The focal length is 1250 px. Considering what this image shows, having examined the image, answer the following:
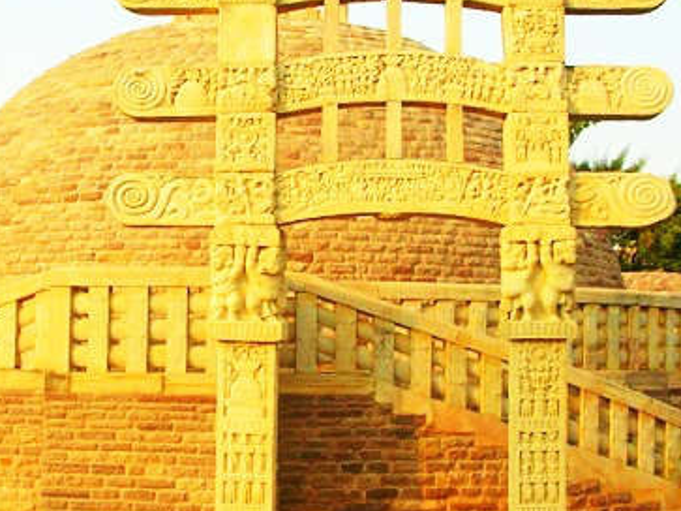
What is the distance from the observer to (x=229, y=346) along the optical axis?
8.76 metres

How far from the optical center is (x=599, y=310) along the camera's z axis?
1573cm

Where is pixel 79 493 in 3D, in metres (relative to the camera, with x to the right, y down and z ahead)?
(-2.46, 2.24, 11.63)

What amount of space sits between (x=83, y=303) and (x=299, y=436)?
2.48 m

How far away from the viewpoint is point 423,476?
12.4 metres

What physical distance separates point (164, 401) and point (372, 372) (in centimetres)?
208

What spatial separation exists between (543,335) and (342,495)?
4.18m

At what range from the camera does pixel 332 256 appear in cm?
1643

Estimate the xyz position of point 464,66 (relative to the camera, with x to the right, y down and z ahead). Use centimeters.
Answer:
(89, -136, 910)

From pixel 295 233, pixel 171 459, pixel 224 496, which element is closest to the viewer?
pixel 224 496

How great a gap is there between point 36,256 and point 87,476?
583 cm

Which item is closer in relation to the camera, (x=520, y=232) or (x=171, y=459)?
(x=520, y=232)

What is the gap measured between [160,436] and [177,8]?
4.43 metres

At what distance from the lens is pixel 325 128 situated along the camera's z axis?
9.07 meters

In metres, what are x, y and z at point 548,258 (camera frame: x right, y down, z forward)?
(1.45, 0.02, 8.85)

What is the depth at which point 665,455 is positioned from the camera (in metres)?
13.4

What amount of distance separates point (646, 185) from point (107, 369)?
18.0 feet

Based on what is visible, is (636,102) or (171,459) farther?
(171,459)

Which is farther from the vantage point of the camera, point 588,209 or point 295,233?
point 295,233

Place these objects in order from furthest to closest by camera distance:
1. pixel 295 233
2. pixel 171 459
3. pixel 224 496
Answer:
pixel 295 233
pixel 171 459
pixel 224 496

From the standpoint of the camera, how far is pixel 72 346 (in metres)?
12.0

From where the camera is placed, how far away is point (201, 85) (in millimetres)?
8926

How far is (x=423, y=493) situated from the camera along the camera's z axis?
40.7 ft
